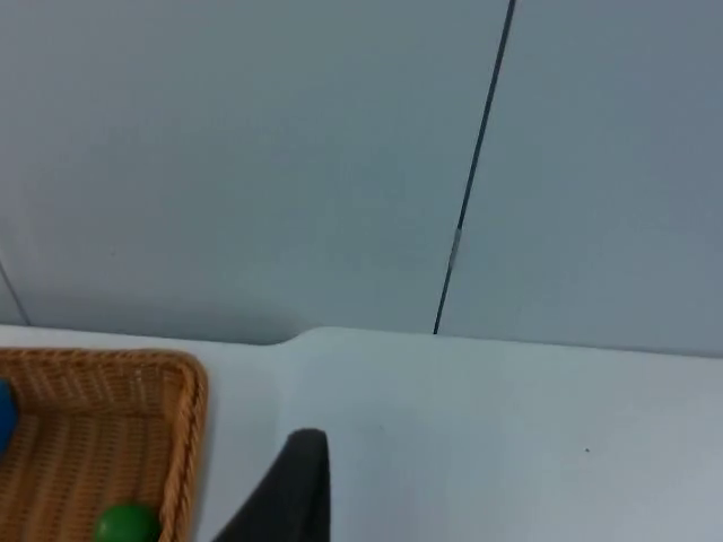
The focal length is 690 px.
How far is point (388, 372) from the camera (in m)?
0.64
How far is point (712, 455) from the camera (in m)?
0.60
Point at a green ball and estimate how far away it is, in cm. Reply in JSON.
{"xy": [125, 525], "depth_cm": 47.9}
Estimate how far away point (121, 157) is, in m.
0.52
